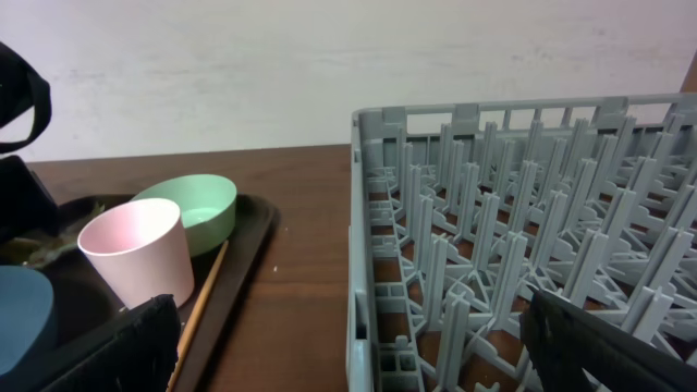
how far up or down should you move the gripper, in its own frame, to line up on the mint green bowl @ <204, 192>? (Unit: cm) 10.7 cm down
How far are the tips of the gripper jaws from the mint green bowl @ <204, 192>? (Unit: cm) 38.3 cm
